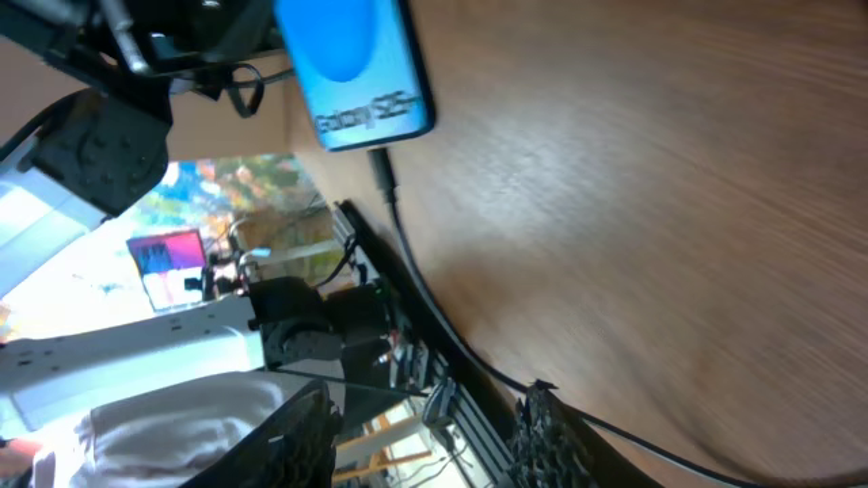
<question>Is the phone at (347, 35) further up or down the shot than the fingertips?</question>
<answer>Up</answer>
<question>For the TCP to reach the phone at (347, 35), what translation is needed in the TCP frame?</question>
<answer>Left 3.2 cm / up 7.4 cm / forward 11.1 cm</answer>
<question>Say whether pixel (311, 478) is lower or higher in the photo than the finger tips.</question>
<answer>Lower</answer>
